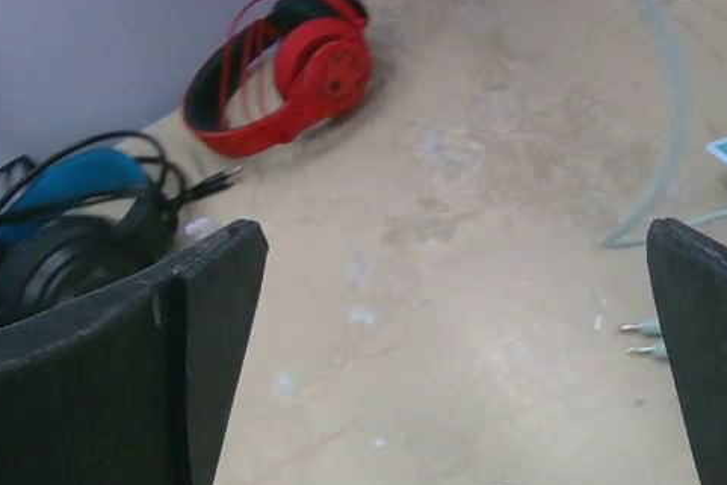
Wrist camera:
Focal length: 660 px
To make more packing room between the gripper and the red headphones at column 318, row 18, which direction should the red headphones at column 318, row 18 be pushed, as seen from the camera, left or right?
Left.
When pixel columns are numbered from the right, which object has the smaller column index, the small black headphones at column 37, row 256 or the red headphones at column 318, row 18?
The red headphones.
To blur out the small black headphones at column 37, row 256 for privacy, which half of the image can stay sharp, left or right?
Right.
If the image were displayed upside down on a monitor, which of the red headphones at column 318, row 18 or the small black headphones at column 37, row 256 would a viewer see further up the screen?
The small black headphones.
